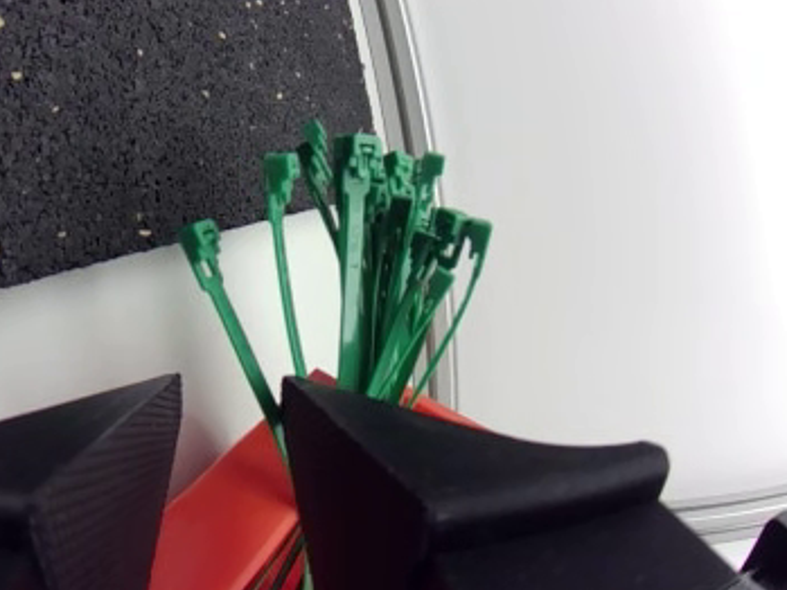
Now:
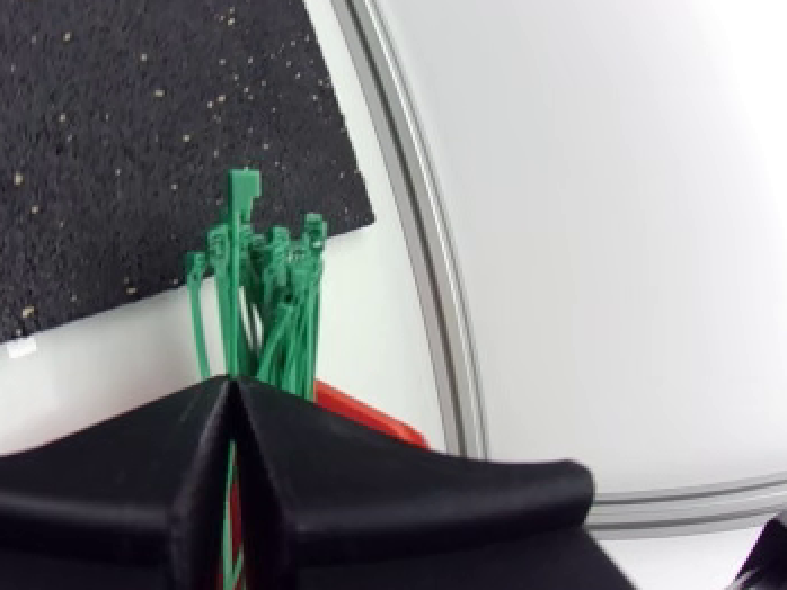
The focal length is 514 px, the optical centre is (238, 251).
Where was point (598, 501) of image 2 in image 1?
hidden
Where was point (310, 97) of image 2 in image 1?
[335, 35]
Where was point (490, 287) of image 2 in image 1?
[480, 280]
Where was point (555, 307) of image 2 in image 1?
[548, 308]
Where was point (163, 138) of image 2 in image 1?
[197, 27]
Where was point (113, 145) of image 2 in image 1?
[137, 16]
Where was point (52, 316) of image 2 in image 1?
[28, 262]
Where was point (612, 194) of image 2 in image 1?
[622, 197]
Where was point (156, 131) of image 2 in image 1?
[189, 16]
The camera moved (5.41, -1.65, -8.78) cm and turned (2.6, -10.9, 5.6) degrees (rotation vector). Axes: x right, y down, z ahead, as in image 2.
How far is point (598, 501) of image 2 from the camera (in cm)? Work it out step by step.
Same point in image 1: hidden, so can't triangulate
Estimated depth ≈ 40.5 cm
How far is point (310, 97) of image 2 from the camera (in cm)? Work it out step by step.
Same point in image 1: (335, 35)
Lens distortion: too large to triangulate
Estimated depth ≈ 39.8 cm
